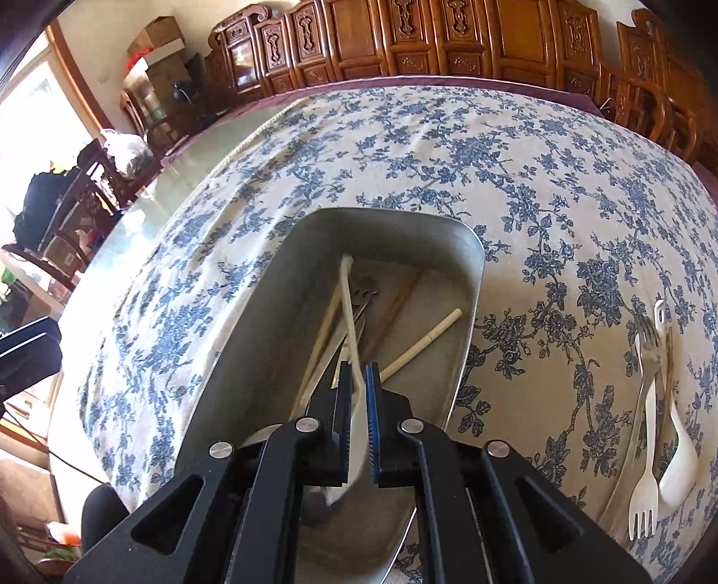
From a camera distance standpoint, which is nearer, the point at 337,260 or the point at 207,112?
the point at 337,260

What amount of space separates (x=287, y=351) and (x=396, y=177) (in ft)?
0.668

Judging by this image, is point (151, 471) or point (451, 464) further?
point (151, 471)

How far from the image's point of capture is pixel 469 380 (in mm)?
153

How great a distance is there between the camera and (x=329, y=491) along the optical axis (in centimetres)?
13.6

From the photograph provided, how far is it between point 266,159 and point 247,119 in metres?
0.362

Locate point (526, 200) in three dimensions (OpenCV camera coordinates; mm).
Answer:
(160, -97, 213)

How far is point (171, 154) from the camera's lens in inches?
42.25

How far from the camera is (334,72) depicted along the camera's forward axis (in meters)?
0.964

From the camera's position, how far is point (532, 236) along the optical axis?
19.2cm

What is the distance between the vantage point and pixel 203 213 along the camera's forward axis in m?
0.340

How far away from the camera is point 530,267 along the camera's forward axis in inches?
7.04

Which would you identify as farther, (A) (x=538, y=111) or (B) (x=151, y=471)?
(A) (x=538, y=111)

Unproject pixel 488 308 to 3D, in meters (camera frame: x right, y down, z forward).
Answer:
(0.088, 0.003, 0.173)

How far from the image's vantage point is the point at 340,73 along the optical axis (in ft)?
3.150

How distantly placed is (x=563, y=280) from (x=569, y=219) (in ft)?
0.251

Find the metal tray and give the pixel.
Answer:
(467, 324)

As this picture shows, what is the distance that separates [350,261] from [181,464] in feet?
0.599
